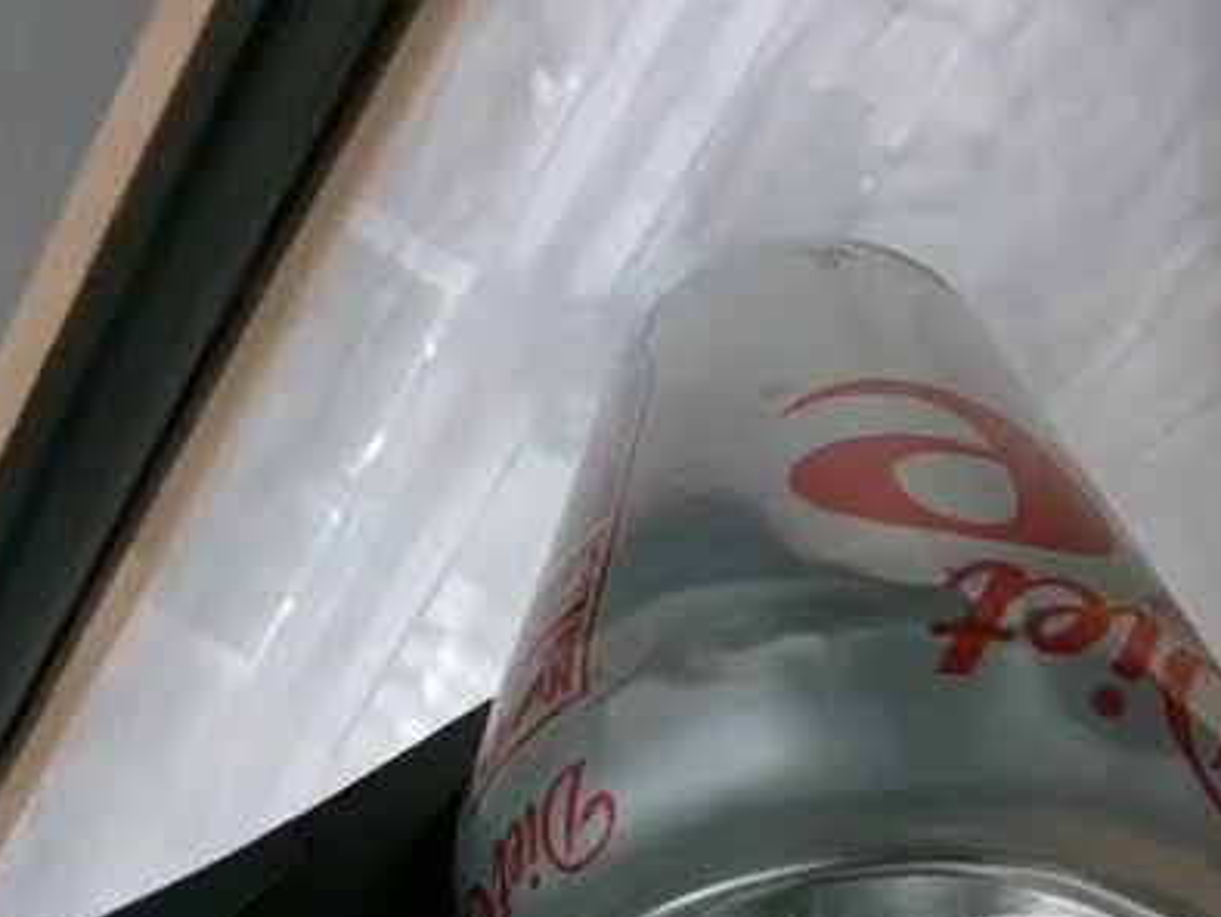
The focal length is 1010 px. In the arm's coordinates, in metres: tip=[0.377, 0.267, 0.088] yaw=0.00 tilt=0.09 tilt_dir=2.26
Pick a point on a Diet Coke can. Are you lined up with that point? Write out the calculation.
Diet Coke can: at (881, 710)
Going straight down, the gripper lands at: (811, 739)
Error right in the picture ≈ 0.003 m
Error up in the picture ≈ 0.023 m
Picture right, in the arm's axes = (cos(yaw), sin(yaw)) = (cos(0.00), sin(0.00)) = (1.000, 0.000)
Picture up, in the arm's axes = (-sin(yaw), cos(yaw)) = (0.000, 1.000)
Move = error right × picture right + error up × picture up = 0.003 × (1.000, 0.000) + 0.023 × (0.000, 1.000) = (0.003, 0.023) m
Target = tip + move = (0.377, 0.267) + (0.003, 0.023) = (0.380, 0.290) m
Length of the move = √(0.003² + 0.023²) = 0.023 m
Lined up (within 0.02 m)? 0.023 ≥ 0.02, so no
